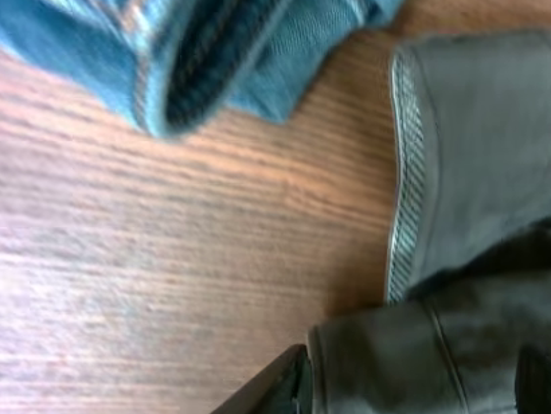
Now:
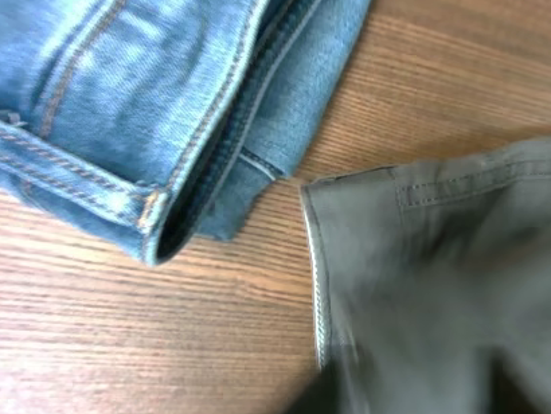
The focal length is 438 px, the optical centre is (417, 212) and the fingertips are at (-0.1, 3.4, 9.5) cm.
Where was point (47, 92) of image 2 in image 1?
out of view
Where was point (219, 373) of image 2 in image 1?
[258, 312]
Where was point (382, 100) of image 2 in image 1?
out of view
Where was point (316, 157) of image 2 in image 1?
[422, 2]
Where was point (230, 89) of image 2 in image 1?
out of view
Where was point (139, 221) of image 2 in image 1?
[123, 18]
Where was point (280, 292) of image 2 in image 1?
[348, 207]
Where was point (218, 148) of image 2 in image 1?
out of view
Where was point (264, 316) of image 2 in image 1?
[323, 240]
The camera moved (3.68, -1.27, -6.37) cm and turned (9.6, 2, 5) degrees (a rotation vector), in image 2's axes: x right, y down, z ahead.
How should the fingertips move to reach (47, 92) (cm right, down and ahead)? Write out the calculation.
Same point in image 1: out of view, so can't triangulate
Estimated depth ≈ 10.8 cm
Right of the camera ≈ -9.3 cm
Down from the camera ≈ -3.0 cm
Offset = (right, down, depth) - fingertips = (-9.3, -3.0, 10.8) - (-0.1, 3.4, 9.5) = (-9.2, -6.4, 1.3) cm
Between the fingers? no
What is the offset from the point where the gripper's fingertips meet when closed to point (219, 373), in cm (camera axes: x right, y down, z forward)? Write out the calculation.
Same point in image 1: (258, 312)
Lens distortion: small
Corrected for the turn = (258, 312) rotated by (-9.6, -2, -5) degrees = (244, 411)
Parallax in y = 411 - 373 = 38 px
Pixels from centre = 411 - 212 = 199 px
Depth = (focal length · move down - pixels from centre · move ahead) / parallax = (438 · (-1.27) - 199 · (-6.37)) / 38 = (-556.26 - (-1267.63)) / 38 = 711.37 / 38 = 18.7 cm
Right of the camera = (x - centre x) · depth / focal length = (219 - 417) · 18.7 / 438 = -8.5 cm
Down from the camera = (y - centre y) · depth / focal length = (373 - 212) · 18.7 / 438 = 6.9 cm
Offset = (right, down, depth) - fingertips = (-8.5, 6.9, 18.7) - (-0.1, 3.4, 9.5) = (-8.4, 3.5, 9.2) cm
Between the fingers? no
